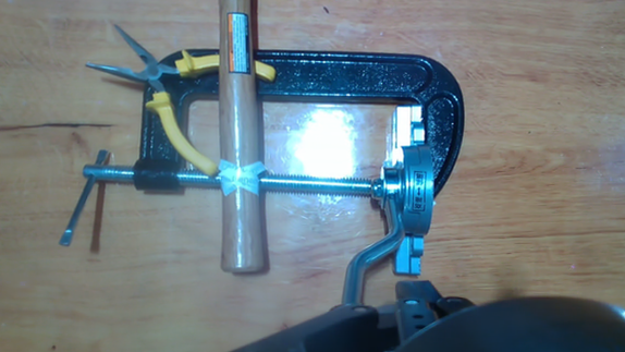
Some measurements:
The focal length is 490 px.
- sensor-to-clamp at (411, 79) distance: 45.7 centimetres
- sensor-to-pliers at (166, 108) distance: 44.0 centimetres
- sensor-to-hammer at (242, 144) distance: 42.8 centimetres
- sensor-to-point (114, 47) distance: 48.7 centimetres
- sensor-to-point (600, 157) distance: 45.1 centimetres
